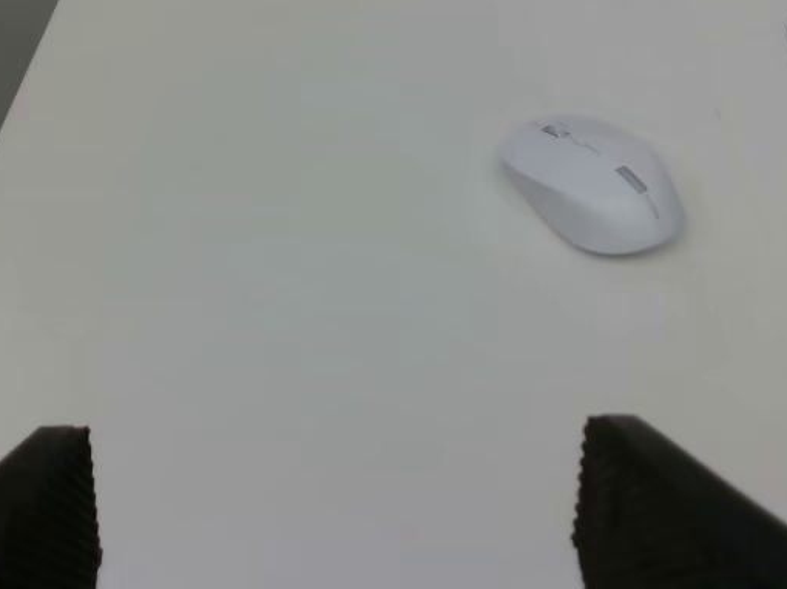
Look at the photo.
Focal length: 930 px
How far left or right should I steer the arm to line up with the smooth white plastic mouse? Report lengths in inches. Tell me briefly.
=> My estimate is 5.2 inches to the right.
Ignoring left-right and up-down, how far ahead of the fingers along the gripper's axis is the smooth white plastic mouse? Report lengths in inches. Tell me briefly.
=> It's 12.6 inches.
